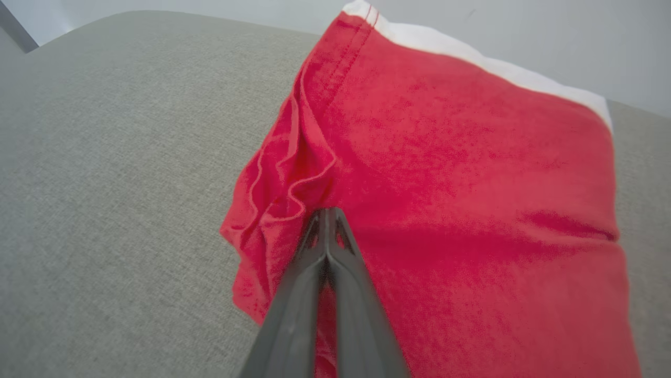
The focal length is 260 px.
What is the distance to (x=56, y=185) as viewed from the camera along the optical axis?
0.536 ft

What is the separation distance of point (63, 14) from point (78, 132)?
0.843 meters

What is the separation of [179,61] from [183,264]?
0.711 feet

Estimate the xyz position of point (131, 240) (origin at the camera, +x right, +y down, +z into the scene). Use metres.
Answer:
(-0.111, 0.017, 0.137)

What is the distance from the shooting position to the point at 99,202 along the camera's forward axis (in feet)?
0.499

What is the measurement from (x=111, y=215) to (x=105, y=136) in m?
0.079

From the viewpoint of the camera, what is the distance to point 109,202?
151 mm

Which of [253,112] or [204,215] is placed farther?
[253,112]

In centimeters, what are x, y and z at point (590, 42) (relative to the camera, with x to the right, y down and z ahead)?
(32.7, -21.3, 31.0)

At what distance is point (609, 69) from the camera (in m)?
0.318

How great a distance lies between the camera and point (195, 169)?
0.521 ft

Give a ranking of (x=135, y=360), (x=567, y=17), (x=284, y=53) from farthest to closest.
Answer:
(x=567, y=17), (x=284, y=53), (x=135, y=360)

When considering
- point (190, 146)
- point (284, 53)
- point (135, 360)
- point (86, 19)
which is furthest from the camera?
point (86, 19)

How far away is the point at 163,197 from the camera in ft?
0.490

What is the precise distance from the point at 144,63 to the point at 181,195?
0.627 feet

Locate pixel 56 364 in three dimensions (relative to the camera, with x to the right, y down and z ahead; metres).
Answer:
(-0.130, 0.073, 0.111)

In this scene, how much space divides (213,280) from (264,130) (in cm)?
10.3

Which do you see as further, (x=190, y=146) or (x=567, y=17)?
(x=567, y=17)

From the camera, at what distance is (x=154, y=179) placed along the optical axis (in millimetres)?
157

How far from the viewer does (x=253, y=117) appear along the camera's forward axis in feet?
0.602

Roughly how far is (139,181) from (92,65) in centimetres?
21.2

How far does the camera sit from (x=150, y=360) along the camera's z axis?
0.354ft

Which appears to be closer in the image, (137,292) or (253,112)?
(137,292)
